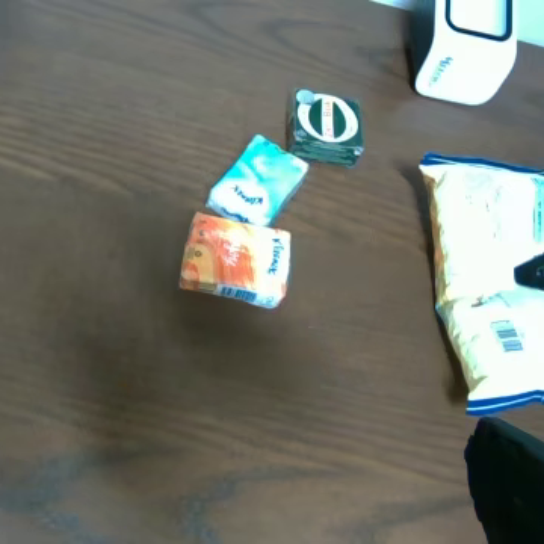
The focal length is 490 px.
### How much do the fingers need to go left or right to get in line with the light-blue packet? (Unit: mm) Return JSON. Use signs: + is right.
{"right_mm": 24}

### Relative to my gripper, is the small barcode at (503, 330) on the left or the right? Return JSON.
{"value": "right"}

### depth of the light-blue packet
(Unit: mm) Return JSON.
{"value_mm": 378}

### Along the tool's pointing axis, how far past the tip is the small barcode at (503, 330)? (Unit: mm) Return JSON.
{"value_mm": 229}

